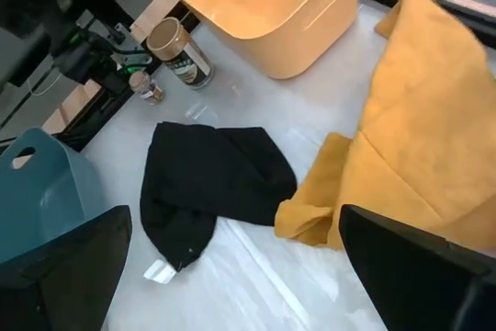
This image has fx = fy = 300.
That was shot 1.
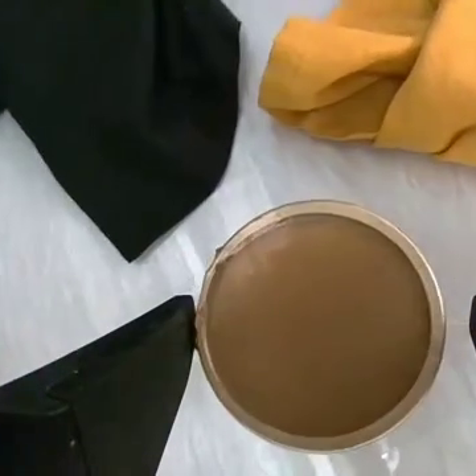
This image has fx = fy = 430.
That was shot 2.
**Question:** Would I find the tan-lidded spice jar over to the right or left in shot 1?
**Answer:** Left

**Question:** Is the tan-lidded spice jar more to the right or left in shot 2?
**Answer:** Right

